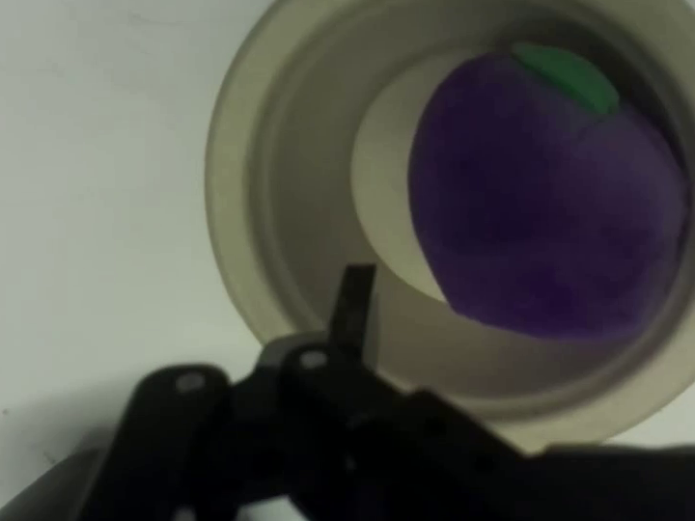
Measured across, the purple plush toy comes to 74 millimetres.
The camera is separated from the purple plush toy by 170 millimetres.
The picture puts the plate at a depth of 215 millimetres.
